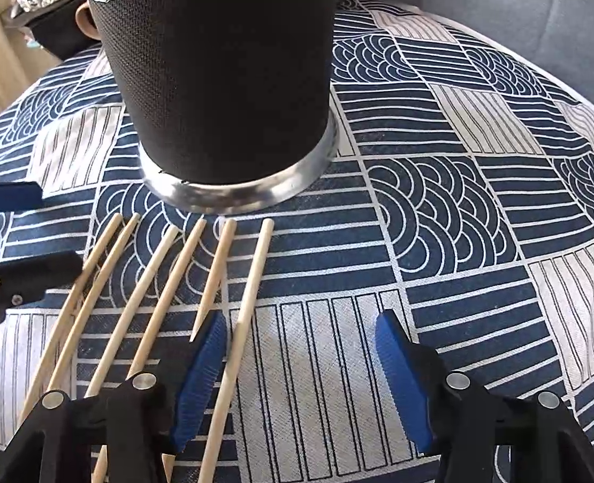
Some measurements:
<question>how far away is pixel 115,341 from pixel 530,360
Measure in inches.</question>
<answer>That's roughly 7.1 in.</answer>
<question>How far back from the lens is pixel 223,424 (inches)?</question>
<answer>4.2 in or so.</answer>
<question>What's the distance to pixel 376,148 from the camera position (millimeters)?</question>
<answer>It's 177 mm away.</answer>
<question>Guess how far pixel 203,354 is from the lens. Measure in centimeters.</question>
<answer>Pixel 203,354 sits about 8.8 cm away.</answer>
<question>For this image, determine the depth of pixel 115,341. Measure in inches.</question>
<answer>The camera is 4.7 in from pixel 115,341.</answer>
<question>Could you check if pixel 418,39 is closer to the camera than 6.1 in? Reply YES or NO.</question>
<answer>NO</answer>
